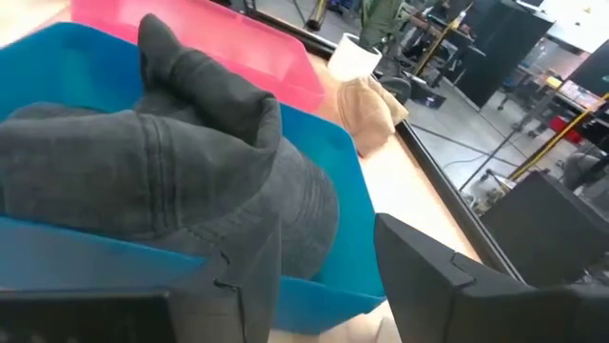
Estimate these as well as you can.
### What's the range from the camera to the pink bin located at 263,53?
0.481 metres

### What's the range from the camera to the blue bin located at 70,66?
0.228 metres

### What's the range from the camera to the hat located at 164,174?
0.134 metres

### Figure out whether the hat located at 164,174 lies left or right of the hand.
left

### Which way to the pink bin located at 263,53 from the tool tip, left or right?
left

### Looking at the gripper, is the blue bin located at 70,66 off to its left or its right?
left

### Do the fingers need to come up or go down in the wrist cam's view to aim at the blue bin located at 70,66?
up

